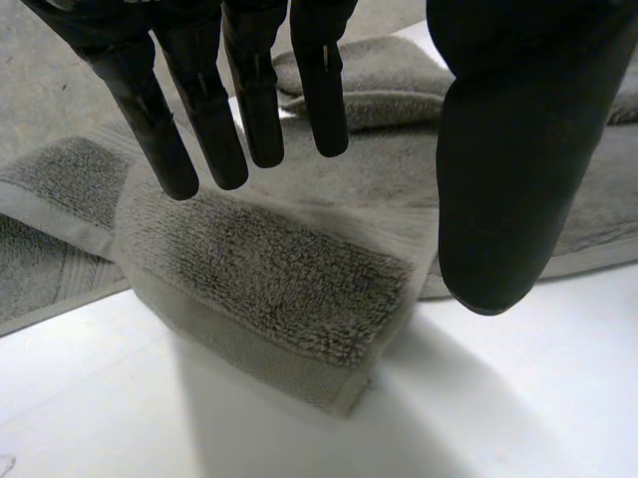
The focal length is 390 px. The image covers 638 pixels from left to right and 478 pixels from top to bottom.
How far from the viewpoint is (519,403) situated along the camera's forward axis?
0.583ft

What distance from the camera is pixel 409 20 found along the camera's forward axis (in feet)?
2.559

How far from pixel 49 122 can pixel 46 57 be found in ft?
0.294

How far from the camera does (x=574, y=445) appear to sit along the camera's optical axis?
16.6cm

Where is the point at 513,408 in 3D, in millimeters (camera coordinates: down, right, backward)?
(76, 88, -176)

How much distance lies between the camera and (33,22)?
523mm

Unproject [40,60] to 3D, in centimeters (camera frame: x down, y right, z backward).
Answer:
(-25.5, -39.0, -54.1)

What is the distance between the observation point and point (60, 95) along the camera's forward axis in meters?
0.566

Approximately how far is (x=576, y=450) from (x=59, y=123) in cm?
70.0

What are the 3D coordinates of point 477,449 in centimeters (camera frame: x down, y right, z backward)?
(8.9, 6.7, -16.7)

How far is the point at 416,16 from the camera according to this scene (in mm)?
784

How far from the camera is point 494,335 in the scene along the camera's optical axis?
198 millimetres

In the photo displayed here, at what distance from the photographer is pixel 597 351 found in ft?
0.622

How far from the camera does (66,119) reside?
22.84 inches
